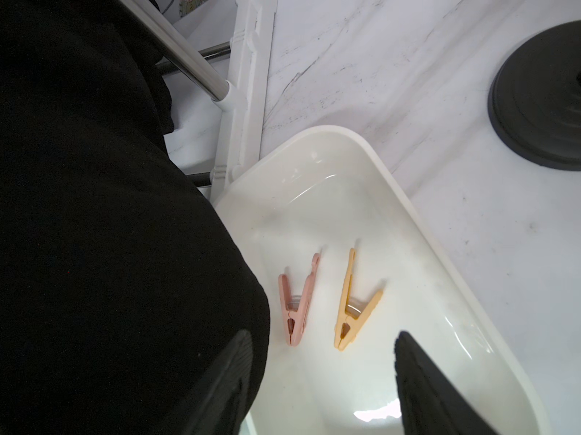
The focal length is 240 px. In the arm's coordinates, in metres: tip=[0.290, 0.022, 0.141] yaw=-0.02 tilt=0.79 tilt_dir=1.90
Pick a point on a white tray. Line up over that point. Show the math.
White tray: at (373, 210)
Going straight down, the gripper lands at: (368, 312)
Error right in the image ≈ 0.007 m
Error up in the image ≈ 0.082 m
Image right, in the arm's axes = (cos(yaw), sin(yaw)) = (cos(-0.02), sin(-0.02)) = (1.000, -0.020)
Image up, in the arm's axes = (-sin(yaw), cos(yaw)) = (0.020, 1.000)
Move = error right × image right + error up × image up = 0.007 × (1.000, -0.020) + 0.082 × (0.020, 1.000) = (0.009, 0.082) m
New position = tip + move = (0.290, 0.022) + (0.009, 0.082) = (0.299, 0.104) m
Length of the move = √(0.009² + 0.082²) = 0.082 m
Already lined up (within 0.02 m)? 0.082 ≥ 0.02, so no
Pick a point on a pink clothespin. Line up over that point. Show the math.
Pink clothespin: at (298, 319)
Going straight down, the gripper lands at: (368, 312)
Error right in the image ≈ -0.064 m
Error up in the image ≈ -0.008 m
Image right, in the arm's axes = (cos(yaw), sin(yaw)) = (cos(-0.02), sin(-0.02)) = (1.000, -0.020)
Image up, in the arm's axes = (-sin(yaw), cos(yaw)) = (0.020, 1.000)
Move = error right × image right + error up × image up = -0.064 × (1.000, -0.020) + (-0.008) × (0.020, 1.000) = (-0.064, -0.007) m
New position = tip + move = (0.290, 0.022) + (-0.064, -0.007) = (0.226, 0.015) m
Length of the move = √((-0.064)² + (-0.007)²) = 0.064 m
Already lined up (within 0.02 m)? 0.064 ≥ 0.02, so no
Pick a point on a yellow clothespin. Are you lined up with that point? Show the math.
Yellow clothespin: at (351, 305)
Going straight down, the gripper lands at: (368, 312)
Error right in the image ≈ -0.016 m
Error up in the image ≈ 0.005 m
Image right, in the arm's axes = (cos(yaw), sin(yaw)) = (cos(-0.02), sin(-0.02)) = (1.000, -0.020)
Image up, in the arm's axes = (-sin(yaw), cos(yaw)) = (0.020, 1.000)
Move = error right × image right + error up × image up = -0.016 × (1.000, -0.020) + 0.005 × (0.020, 1.000) = (-0.016, 0.005) m
New position = tip + move = (0.290, 0.022) + (-0.016, 0.005) = (0.274, 0.027) m
Length of the move = √((-0.016)² + 0.005²) = 0.017 m
Lined up (within 0.02 m)? 0.017 < 0.02, so yes
